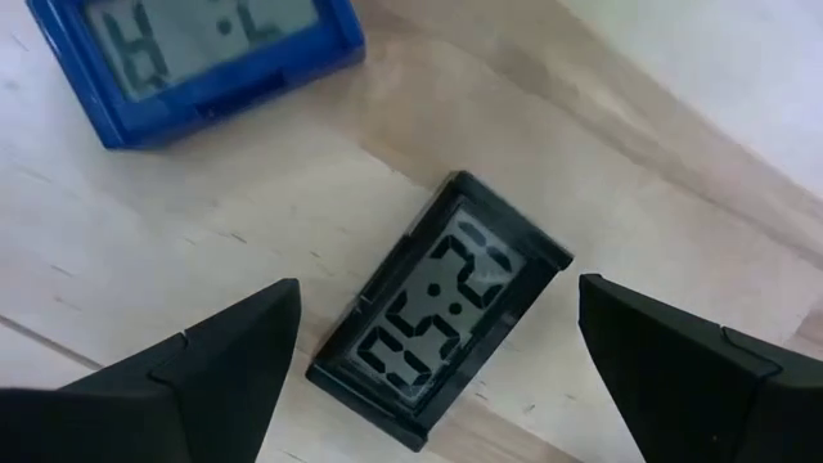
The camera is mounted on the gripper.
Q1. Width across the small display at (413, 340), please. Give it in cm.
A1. My estimate is 2 cm.

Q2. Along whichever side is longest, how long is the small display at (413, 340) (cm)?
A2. Estimated 5 cm.

